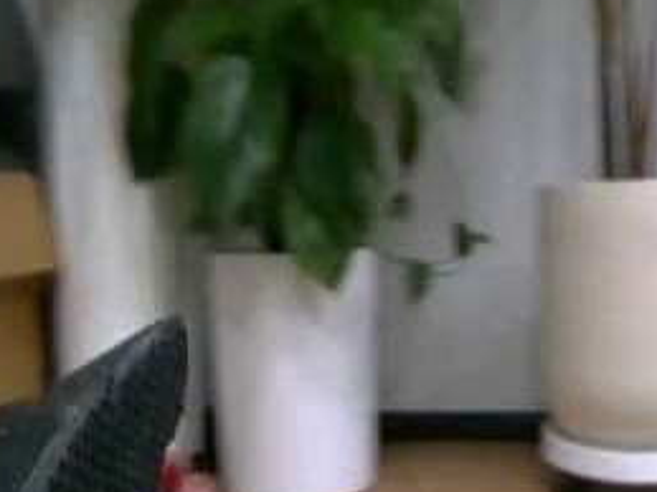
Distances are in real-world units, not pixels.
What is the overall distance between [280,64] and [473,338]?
740 millimetres

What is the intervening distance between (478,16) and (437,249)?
17.24 inches

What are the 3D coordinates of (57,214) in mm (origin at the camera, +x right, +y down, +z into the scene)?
(-580, -47, 1897)

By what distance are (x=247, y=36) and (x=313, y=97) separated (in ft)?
0.49

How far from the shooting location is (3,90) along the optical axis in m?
2.11

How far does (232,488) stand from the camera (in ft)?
5.94

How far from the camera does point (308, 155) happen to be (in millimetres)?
1654

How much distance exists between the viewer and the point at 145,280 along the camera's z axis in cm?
189.2

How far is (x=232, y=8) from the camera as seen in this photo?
5.412 feet

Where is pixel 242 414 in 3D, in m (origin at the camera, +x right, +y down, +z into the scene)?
(-0.178, 0.272, 1.780)

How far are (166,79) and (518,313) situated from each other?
909mm

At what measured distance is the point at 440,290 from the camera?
2.04 m

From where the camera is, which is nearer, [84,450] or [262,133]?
[84,450]

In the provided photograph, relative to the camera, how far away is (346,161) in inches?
64.11

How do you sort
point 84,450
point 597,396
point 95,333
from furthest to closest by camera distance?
point 95,333
point 597,396
point 84,450

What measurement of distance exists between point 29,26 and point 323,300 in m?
1.01

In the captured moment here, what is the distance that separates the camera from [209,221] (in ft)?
5.52

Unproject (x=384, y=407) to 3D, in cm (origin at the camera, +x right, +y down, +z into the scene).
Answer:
(14.7, 31.0, 208.5)

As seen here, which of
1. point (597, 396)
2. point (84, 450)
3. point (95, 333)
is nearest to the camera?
point (84, 450)

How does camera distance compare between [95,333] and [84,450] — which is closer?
[84,450]

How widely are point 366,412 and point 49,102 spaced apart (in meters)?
0.86

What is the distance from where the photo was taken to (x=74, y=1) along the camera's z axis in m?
1.84
